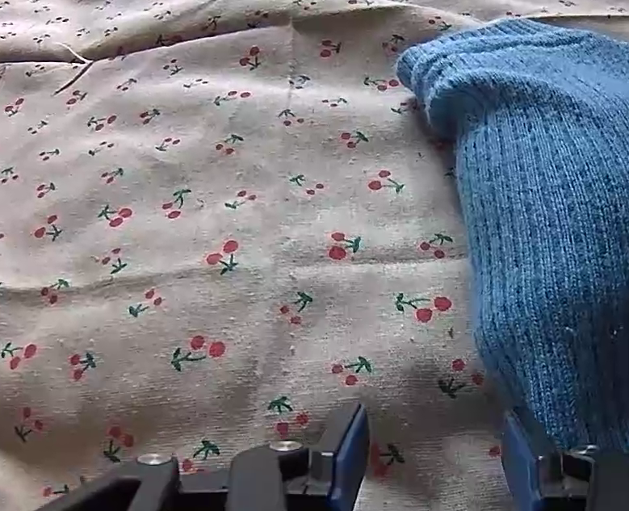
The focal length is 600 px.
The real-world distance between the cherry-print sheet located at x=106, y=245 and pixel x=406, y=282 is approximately 12.7 centimetres.
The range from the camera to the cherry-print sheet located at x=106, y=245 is 24.6 centimetres.
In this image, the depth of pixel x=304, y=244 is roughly 22.8 centimetres.
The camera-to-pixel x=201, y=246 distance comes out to 23.5 centimetres.
